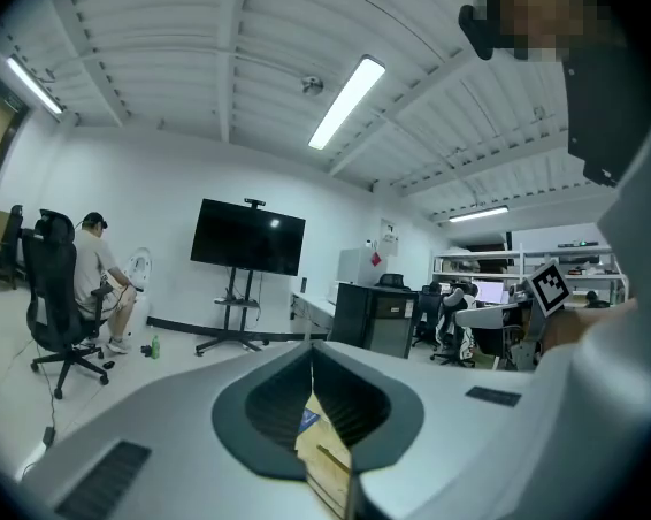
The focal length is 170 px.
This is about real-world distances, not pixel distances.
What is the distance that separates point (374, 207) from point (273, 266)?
295.3cm

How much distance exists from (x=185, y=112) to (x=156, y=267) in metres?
2.870

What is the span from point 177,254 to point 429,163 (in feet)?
16.639

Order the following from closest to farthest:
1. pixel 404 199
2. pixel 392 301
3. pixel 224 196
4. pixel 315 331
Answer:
1. pixel 392 301
2. pixel 224 196
3. pixel 315 331
4. pixel 404 199

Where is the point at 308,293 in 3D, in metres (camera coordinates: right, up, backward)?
(-0.324, -0.671, -3.350)

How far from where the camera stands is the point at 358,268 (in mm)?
3020

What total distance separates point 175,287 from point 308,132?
141.43 inches

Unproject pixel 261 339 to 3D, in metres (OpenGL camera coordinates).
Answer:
(-1.160, -1.491, -2.913)

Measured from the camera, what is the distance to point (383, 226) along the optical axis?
160.00 inches

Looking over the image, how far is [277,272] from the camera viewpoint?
248.2cm

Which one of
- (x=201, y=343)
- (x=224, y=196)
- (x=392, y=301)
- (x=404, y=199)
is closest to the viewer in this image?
(x=392, y=301)

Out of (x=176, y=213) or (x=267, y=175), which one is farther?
(x=267, y=175)

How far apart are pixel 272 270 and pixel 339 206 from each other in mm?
2188

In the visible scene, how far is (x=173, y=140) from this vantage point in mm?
2165

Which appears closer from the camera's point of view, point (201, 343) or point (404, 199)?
point (201, 343)

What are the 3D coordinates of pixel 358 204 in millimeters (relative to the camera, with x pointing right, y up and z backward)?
(798, 1339, -3999)

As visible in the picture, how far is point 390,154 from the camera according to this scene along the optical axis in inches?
118.78

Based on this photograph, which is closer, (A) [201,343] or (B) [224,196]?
(A) [201,343]

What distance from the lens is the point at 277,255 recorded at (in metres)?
2.484

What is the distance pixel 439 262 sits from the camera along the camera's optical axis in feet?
17.210

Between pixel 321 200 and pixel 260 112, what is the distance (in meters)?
2.060

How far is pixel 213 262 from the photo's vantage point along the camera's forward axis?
212.8 cm

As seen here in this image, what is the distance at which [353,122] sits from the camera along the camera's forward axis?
234.7cm
